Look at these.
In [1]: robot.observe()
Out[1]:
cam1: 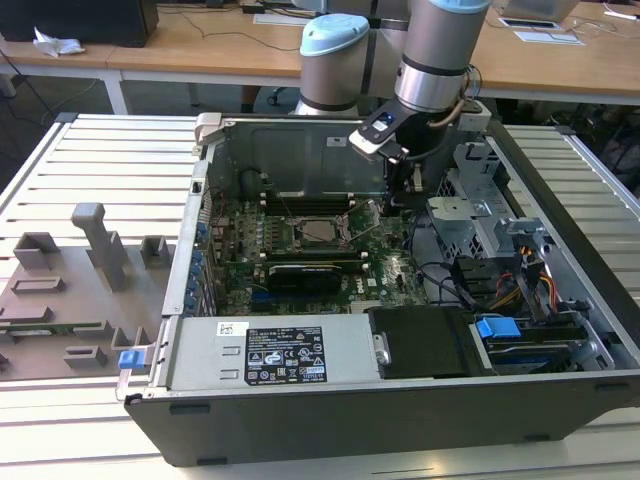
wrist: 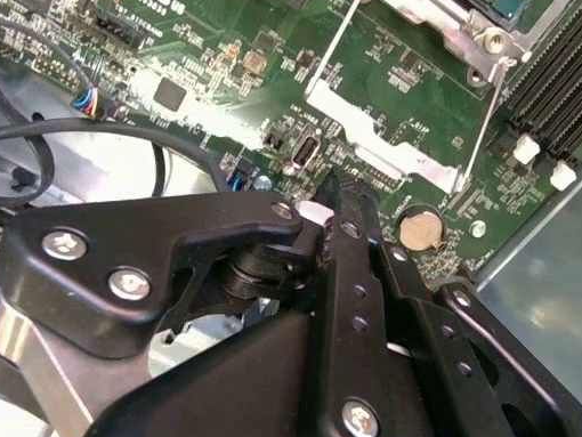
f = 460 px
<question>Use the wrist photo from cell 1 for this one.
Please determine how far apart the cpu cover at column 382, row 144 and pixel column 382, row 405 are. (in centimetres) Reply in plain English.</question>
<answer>Roughly 14.1 cm in a straight line.</answer>
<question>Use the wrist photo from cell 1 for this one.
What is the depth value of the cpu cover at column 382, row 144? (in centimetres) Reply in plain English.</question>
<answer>Estimated at 19.1 cm.</answer>
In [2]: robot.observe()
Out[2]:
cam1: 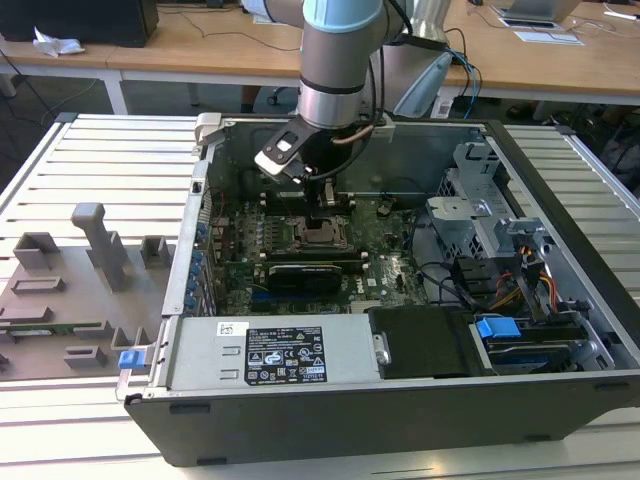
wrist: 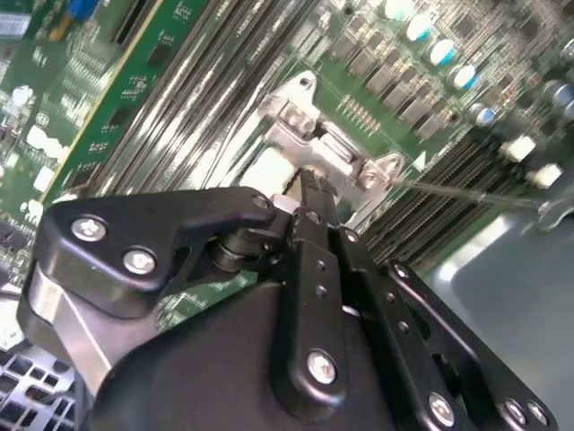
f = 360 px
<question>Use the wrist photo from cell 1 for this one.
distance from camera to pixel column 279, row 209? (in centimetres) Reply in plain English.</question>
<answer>Somewhere near 11.6 cm.</answer>
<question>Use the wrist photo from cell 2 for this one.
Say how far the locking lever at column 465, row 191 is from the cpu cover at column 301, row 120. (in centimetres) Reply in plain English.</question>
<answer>Close to 8.9 cm.</answer>
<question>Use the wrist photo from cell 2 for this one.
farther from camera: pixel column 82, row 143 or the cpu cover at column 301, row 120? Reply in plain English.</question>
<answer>That's the cpu cover at column 301, row 120.</answer>
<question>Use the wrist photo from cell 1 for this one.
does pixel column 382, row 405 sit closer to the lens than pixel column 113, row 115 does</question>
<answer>yes</answer>
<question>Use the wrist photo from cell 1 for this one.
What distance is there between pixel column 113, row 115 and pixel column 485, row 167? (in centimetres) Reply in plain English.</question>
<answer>About 16.0 cm apart.</answer>
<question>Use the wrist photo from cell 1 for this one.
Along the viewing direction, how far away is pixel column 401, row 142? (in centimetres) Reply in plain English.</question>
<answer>Roughly 19.1 cm from the viewpoint.</answer>
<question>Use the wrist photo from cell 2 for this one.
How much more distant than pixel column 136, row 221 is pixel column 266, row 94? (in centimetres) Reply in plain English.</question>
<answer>7.7 cm behind.</answer>
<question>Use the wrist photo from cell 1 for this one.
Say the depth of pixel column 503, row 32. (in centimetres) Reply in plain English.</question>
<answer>Looks like 16.3 cm.</answer>
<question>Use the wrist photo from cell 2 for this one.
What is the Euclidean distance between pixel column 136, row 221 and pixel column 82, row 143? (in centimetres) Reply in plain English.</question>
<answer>7.8 cm</answer>
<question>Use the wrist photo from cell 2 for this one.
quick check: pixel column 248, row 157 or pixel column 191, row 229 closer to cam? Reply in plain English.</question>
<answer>I'd say pixel column 191, row 229.</answer>
